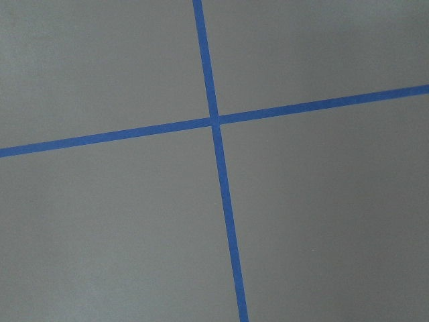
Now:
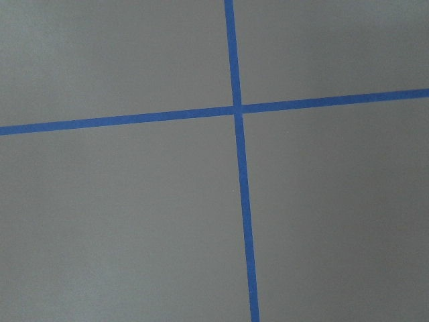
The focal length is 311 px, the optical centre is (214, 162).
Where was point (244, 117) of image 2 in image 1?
[221, 128]
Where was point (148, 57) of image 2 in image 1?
[120, 73]
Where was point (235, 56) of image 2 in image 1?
[209, 66]
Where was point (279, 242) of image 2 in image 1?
[265, 252]
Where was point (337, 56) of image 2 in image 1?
[312, 60]
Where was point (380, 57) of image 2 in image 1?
[355, 59]
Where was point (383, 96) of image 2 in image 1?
[360, 98]
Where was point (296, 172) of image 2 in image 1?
[278, 180]
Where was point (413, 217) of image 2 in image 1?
[398, 219]
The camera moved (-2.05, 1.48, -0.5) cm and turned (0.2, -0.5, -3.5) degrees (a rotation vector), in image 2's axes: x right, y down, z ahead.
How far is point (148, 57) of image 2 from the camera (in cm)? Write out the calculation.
Same point in image 1: (120, 73)
Lens distortion: small
Without the rotation = (120, 73) rotated by (-0.2, 0.5, 3.5) degrees = (129, 69)
Parallax in x = 129 − 148 = -19 px
Pixels from centre = 129 − 214 = -85 px
Depth = (focal length × move right − pixels from centre × move ahead) / parallax = (311 × (-2.05) − (-85) × (-0.5)) / (-19) = (-637.55 − 42.5) / (-19) = -680.05 / (-19) = 35.8 cm
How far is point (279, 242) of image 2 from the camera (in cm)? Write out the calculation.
Same point in image 1: (265, 252)
Lens distortion: small
Without the rotation = (265, 252) rotated by (-0.2, 0.5, 3.5) degrees = (262, 256)
Parallax in x = 262 − 279 = -17 px
Pixels from centre = 262 − 214 = 48 px
Depth = (focal length × move right − pixels from centre × move ahead) / parallax = (311 × (-2.05) − 48 × (-0.5)) / (-17) = (-637.55 − (-24)) / (-17) = -613.55 / (-17) = 36.1 cm
